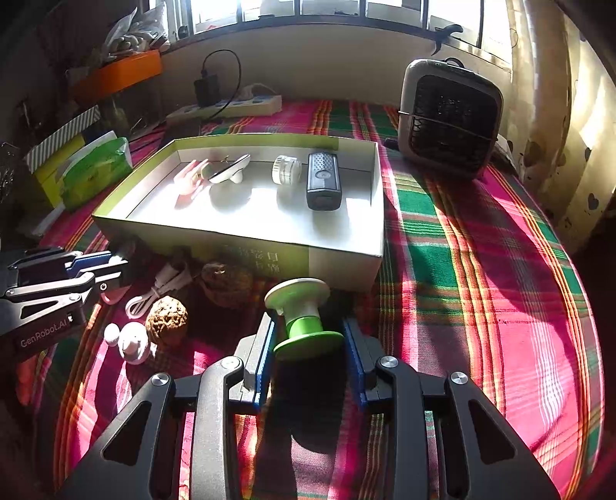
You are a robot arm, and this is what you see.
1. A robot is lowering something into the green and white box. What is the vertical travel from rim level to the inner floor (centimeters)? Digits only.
3.5
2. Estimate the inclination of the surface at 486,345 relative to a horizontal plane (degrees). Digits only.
0
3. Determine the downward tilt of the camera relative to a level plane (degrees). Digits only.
49
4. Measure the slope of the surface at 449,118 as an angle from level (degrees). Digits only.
80
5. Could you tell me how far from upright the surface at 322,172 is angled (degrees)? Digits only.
87
